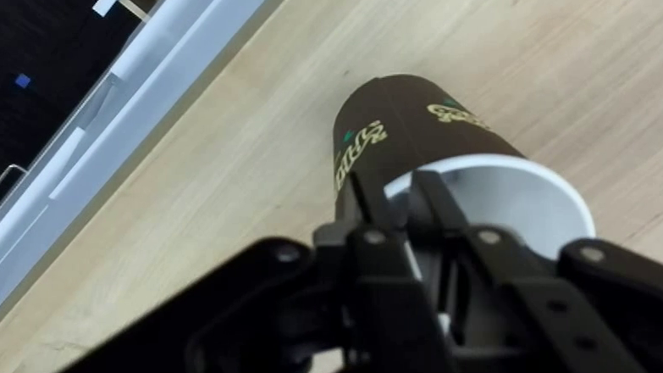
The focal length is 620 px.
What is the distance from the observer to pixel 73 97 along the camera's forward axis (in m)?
1.196

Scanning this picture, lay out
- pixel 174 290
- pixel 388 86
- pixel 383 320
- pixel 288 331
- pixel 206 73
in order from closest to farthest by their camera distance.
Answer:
pixel 383 320 → pixel 288 331 → pixel 388 86 → pixel 206 73 → pixel 174 290

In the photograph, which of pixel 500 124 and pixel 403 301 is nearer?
pixel 403 301

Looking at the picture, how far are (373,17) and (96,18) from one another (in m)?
1.000

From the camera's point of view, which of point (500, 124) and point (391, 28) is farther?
point (500, 124)

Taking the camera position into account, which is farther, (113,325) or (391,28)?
(113,325)

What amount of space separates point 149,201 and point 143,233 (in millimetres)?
20

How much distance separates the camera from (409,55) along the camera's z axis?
0.284 meters

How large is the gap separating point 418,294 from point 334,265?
2.8 centimetres

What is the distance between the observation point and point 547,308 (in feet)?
0.331

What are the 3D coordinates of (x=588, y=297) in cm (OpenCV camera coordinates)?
(4.7, 2.0, 12.0)

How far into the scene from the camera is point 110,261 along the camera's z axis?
1.057 feet

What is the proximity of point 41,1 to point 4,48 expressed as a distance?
12.2 cm

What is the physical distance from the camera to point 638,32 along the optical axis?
29.2 cm

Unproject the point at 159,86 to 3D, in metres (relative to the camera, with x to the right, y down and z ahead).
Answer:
(-0.128, -0.074, 0.452)

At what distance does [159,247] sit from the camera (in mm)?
321

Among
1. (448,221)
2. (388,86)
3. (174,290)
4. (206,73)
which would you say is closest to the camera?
(448,221)

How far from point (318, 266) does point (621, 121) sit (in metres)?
0.244

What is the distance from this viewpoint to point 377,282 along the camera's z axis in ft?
0.348

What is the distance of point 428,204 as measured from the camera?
154 mm

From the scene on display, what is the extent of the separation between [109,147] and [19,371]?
0.611ft

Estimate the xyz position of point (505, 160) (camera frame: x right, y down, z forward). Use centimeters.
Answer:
(5.2, -0.8, 19.1)

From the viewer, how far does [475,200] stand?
0.273 metres
